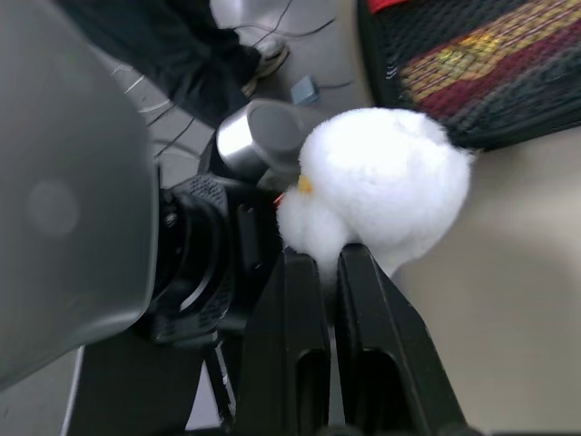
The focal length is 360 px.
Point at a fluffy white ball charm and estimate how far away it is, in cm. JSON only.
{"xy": [381, 185], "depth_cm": 7.7}
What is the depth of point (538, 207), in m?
0.133
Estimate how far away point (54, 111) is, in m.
0.072
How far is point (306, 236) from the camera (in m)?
0.081
